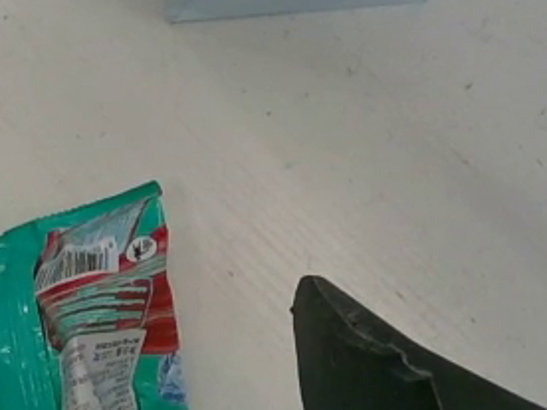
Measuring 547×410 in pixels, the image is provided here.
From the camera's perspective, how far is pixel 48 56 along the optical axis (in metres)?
0.327

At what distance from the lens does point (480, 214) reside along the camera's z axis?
0.321 m

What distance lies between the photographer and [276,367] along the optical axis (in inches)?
12.01

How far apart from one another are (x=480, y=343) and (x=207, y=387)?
0.106m

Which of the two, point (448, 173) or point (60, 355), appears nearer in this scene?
point (60, 355)

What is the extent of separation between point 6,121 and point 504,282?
212 millimetres

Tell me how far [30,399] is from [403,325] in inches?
5.67

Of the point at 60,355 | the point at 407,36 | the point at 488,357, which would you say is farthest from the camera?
the point at 407,36

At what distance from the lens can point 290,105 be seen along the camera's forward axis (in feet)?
1.073

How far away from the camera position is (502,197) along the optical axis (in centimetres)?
32.3

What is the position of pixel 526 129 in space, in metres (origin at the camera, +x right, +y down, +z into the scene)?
(0.100, -0.030, 0.329)

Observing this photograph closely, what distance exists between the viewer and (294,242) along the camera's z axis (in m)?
0.315

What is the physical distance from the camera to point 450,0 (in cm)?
34.0

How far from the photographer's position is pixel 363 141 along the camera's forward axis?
0.325 meters

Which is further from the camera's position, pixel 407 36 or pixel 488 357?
pixel 407 36

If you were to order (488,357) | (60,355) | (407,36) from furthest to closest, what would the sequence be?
(407,36) > (488,357) > (60,355)

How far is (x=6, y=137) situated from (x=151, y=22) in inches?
3.13

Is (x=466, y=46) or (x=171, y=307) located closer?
(x=171, y=307)

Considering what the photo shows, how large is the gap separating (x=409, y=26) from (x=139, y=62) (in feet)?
0.374

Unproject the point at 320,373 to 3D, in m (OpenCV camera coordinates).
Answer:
(0.007, 0.028, 0.131)

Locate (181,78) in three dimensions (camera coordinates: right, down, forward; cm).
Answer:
(-3.9, -5.4, 32.7)

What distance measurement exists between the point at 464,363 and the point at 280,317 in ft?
0.235

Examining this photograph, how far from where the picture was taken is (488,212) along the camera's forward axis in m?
0.321
